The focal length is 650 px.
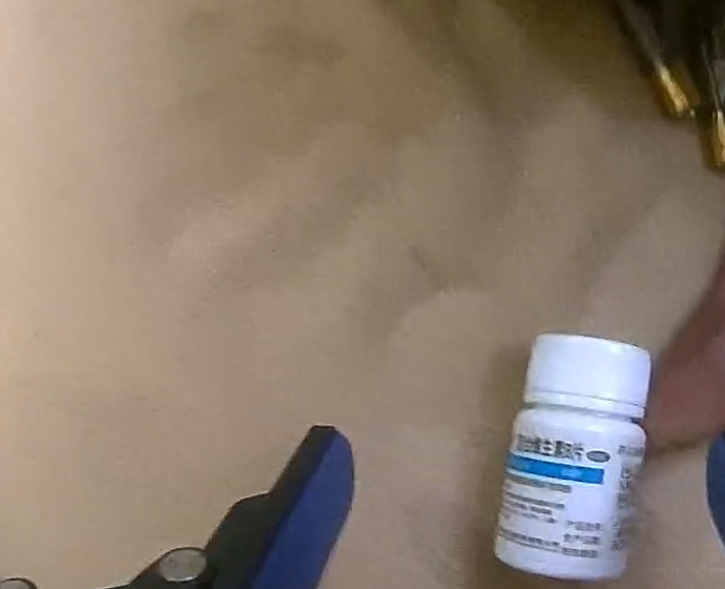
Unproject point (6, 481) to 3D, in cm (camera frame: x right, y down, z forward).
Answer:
(-10.6, 5.2, 16.1)

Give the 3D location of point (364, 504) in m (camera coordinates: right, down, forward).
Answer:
(-0.001, 0.047, 0.141)

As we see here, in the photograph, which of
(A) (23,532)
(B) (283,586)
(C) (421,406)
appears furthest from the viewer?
(A) (23,532)

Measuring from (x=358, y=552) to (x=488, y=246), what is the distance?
0.075 meters

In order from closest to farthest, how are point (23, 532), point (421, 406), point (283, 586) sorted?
point (283, 586), point (421, 406), point (23, 532)

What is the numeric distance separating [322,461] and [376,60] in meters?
0.091

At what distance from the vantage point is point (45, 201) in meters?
0.162

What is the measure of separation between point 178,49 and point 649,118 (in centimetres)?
11.9

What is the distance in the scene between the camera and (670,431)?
0.414ft

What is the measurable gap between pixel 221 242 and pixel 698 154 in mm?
112

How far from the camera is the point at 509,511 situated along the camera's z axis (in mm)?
121

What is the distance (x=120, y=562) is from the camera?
153 mm

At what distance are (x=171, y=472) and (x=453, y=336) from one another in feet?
0.251

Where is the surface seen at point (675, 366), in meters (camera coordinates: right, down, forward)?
(0.067, 0.016, 0.127)

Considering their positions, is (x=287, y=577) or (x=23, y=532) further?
(x=23, y=532)

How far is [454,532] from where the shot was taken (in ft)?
0.448

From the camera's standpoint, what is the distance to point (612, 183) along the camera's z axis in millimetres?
134

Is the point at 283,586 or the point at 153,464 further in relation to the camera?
the point at 153,464

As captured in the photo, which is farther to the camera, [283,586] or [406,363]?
[406,363]

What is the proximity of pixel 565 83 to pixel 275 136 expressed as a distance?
6.8 centimetres

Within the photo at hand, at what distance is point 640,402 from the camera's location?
0.116 m

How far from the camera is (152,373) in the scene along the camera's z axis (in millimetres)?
152

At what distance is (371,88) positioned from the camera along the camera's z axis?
0.145 metres
